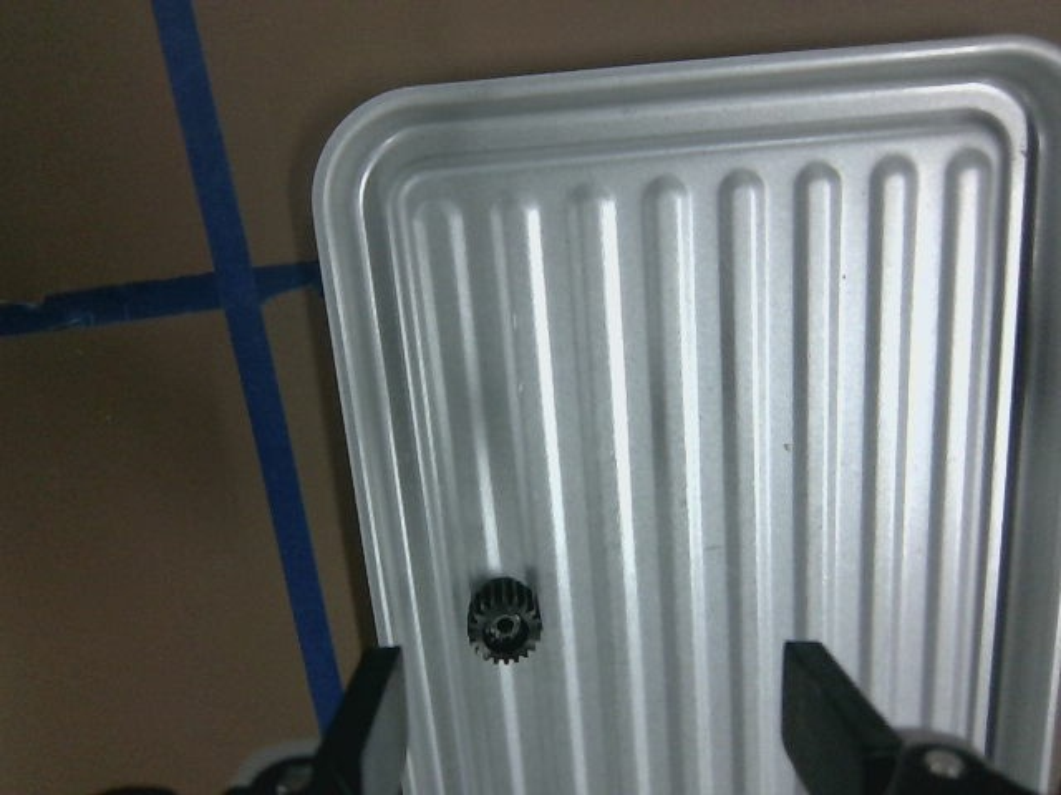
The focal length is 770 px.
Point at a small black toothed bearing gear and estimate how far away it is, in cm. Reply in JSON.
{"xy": [503, 611], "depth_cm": 22.1}
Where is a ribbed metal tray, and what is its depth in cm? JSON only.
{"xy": [680, 323], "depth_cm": 21.2}
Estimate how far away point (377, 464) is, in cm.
21.9
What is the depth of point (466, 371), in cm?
21.4
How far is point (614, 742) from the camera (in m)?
0.246
